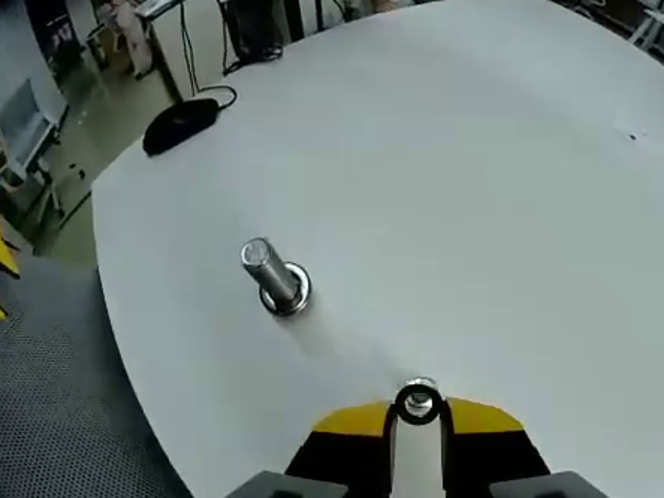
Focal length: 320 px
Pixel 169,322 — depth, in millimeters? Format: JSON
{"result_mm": 232}

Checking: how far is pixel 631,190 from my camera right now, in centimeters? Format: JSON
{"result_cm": 21.2}

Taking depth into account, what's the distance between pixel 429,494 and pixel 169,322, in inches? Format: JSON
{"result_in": 8.9}

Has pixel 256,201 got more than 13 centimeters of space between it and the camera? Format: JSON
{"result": true}

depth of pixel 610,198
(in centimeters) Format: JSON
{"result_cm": 21.3}

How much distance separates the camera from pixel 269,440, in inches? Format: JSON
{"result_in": 6.9}

